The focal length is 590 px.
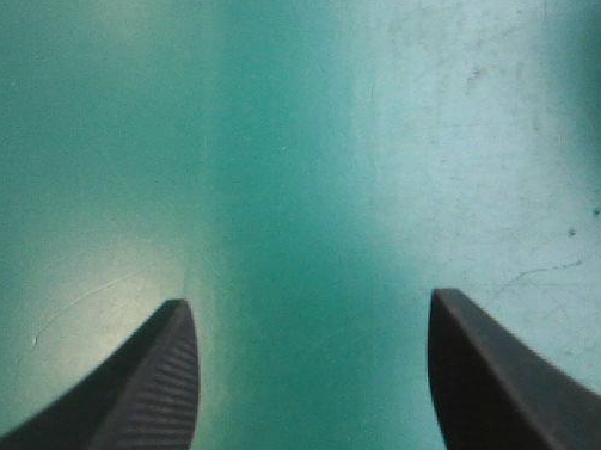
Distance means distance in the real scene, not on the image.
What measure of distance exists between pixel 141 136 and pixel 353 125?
0.328 ft

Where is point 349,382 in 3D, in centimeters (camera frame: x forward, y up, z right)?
(26.3, -6.8, 2.1)

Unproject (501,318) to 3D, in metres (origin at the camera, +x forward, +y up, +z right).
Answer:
(0.258, -0.040, 0.086)

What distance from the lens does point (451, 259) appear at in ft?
0.86

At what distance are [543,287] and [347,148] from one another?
104 mm

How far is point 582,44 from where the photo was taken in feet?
0.85

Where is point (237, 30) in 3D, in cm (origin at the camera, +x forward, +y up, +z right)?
(27.6, 9.3, -3.0)

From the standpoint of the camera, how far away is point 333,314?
265 mm

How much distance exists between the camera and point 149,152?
27.7 cm

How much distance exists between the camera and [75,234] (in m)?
0.28

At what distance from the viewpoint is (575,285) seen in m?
0.26

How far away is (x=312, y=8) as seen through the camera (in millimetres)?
273

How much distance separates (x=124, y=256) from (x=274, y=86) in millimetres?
105

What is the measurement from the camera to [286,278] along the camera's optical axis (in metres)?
0.27

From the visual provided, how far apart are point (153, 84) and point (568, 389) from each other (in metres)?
0.24

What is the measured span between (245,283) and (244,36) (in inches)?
4.58

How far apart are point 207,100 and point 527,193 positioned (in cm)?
15.1

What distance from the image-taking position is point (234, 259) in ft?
0.89
